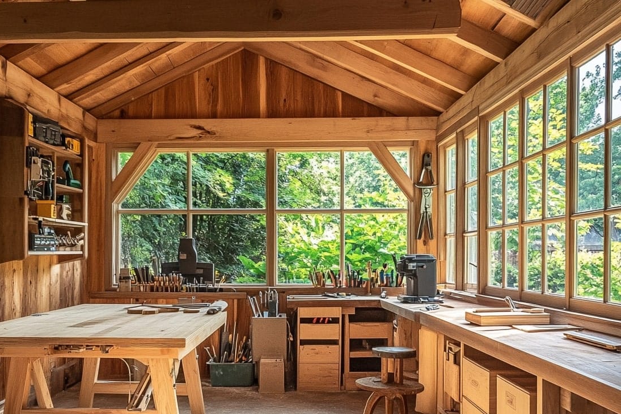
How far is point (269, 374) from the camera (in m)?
5.72
